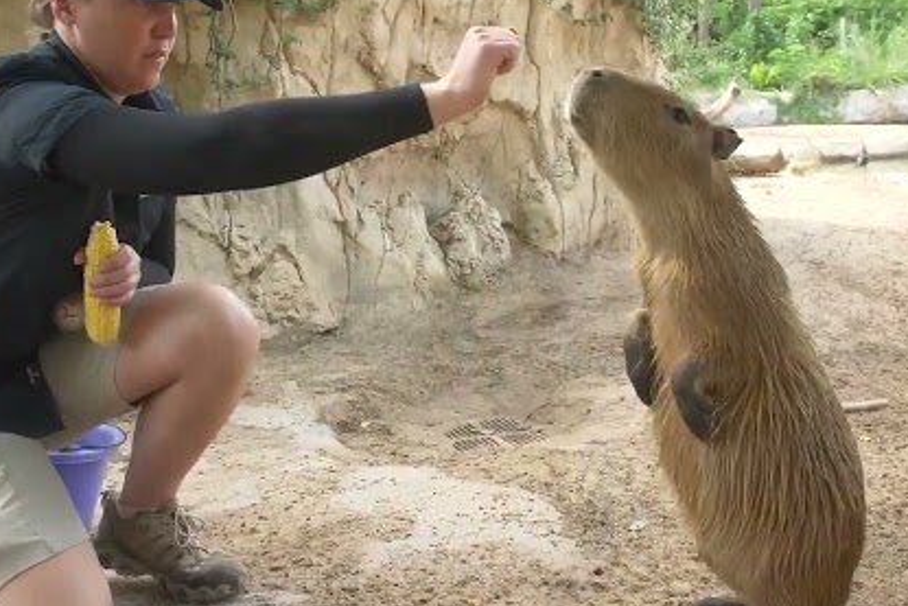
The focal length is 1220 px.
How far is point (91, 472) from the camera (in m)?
3.18
